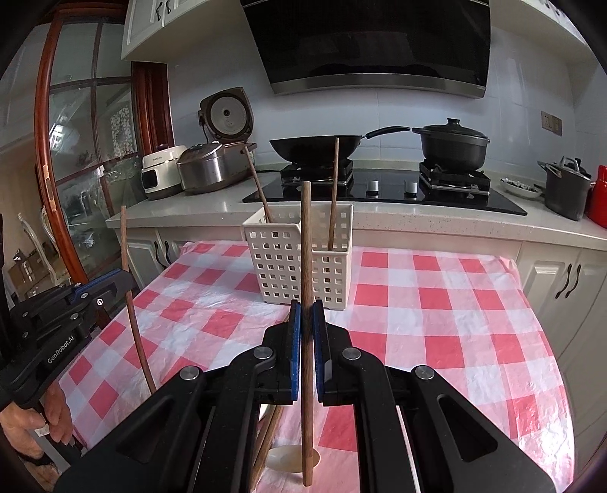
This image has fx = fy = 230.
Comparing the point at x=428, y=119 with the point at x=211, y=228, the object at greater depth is the point at x=428, y=119.
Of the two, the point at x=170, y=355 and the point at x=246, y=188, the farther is the point at x=246, y=188.
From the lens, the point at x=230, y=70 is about 89.2 cm away.
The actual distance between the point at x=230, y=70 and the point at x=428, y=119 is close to 98.7 cm.
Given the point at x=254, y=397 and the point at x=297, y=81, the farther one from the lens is the point at x=297, y=81.
